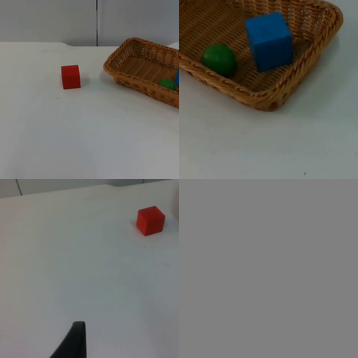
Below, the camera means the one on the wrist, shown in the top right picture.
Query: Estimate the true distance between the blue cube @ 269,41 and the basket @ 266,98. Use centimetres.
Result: 9.1 cm
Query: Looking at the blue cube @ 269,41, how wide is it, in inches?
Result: 2.2 in
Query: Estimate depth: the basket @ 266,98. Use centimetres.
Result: 44.1 cm
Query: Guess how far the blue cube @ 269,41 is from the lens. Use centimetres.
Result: 49.6 cm
